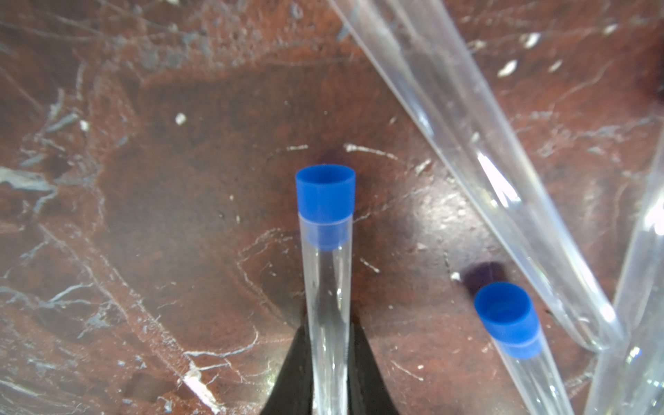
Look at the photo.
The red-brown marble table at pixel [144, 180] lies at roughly 7 cm from the camera.
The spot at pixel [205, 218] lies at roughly 8 cm from the camera.
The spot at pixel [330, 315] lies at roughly 9 cm from the camera.
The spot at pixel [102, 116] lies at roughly 7 cm from the camera.
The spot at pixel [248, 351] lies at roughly 11 cm from the camera.
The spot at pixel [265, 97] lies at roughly 6 cm from the camera.
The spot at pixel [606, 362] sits 9 cm from the camera.
